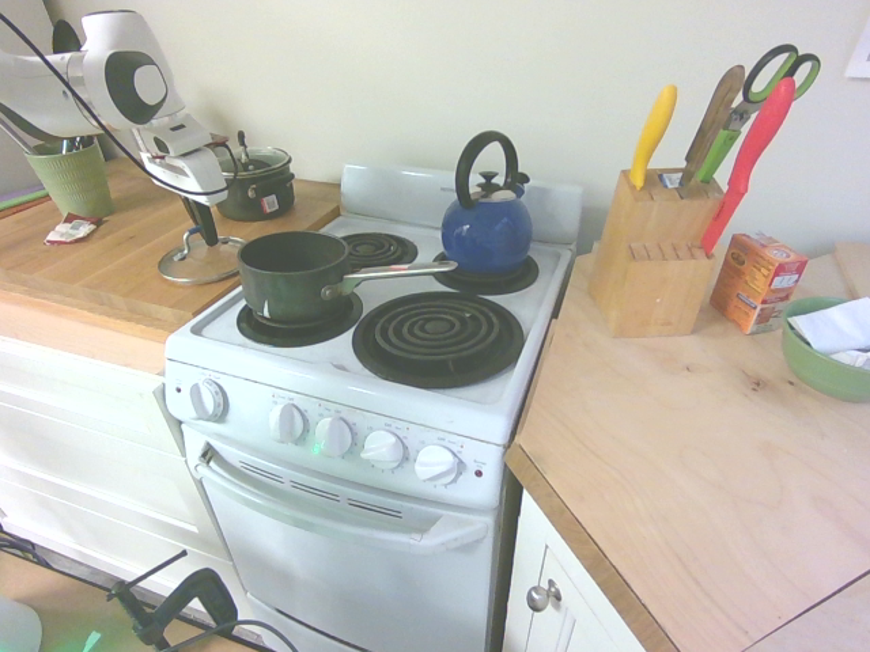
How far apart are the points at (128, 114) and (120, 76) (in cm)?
4.3
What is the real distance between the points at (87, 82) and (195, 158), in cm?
15.2
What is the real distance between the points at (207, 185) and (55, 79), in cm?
20.5
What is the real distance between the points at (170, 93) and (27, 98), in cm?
17.1
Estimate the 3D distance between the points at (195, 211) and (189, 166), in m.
0.119
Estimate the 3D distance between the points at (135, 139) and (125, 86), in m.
0.141
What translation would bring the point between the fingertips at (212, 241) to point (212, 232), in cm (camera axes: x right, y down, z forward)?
0.7, -1.1, -1.6
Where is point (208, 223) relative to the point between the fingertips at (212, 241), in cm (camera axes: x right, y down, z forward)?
0.6, -2.4, -3.0
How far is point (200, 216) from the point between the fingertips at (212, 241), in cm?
5.7
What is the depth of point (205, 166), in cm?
75.7
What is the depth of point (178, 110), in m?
0.761
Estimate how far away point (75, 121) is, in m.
0.654
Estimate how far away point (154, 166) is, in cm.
84.6
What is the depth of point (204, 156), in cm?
75.6
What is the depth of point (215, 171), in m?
0.768
